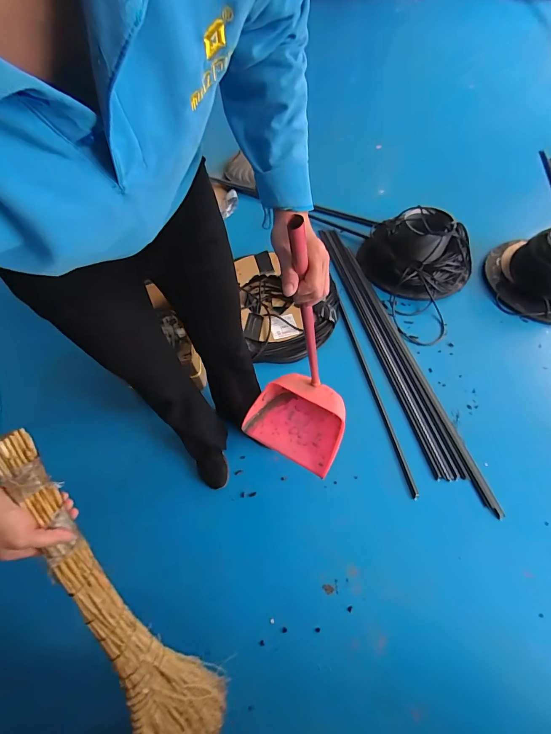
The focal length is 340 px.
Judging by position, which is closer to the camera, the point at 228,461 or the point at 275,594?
the point at 275,594

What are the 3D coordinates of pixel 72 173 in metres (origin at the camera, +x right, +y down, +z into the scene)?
(-0.139, -0.133, 0.231)

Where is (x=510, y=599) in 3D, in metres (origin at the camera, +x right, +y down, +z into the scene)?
(0.631, 0.624, 0.904)

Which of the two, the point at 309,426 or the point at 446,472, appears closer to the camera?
the point at 309,426

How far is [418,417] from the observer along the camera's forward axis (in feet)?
3.805

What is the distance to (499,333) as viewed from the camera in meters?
1.340

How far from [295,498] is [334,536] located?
0.155 m

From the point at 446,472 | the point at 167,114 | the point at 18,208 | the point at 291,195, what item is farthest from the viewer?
the point at 446,472

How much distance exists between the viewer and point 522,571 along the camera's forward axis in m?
0.930

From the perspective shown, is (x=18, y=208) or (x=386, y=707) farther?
(x=386, y=707)

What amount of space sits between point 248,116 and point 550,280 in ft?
4.519

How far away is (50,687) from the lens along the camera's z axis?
1162mm

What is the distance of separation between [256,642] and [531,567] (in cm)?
77.6

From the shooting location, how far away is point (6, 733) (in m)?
1.020

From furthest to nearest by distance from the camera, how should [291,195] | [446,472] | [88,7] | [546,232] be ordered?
[546,232], [446,472], [291,195], [88,7]

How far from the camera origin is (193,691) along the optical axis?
62.5 centimetres

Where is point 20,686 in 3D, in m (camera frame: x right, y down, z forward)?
(-0.863, 1.085, 1.144)

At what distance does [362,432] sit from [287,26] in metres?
1.022

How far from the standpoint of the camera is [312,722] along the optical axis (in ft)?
2.547

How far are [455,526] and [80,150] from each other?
46.77 inches

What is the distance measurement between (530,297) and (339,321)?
0.742 metres

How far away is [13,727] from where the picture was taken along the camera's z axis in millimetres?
1043

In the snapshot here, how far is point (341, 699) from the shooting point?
0.801 m
